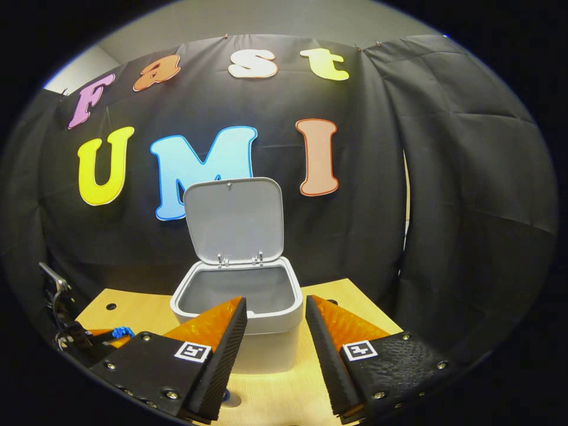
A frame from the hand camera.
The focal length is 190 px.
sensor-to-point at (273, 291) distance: 41 centimetres
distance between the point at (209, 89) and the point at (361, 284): 104 centimetres
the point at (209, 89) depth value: 47 centimetres
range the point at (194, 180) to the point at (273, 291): 40 centimetres
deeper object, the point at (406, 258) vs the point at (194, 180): The point at (406, 258)
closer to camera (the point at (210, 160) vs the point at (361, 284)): The point at (210, 160)
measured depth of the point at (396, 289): 65 centimetres
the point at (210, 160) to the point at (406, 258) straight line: 79 centimetres
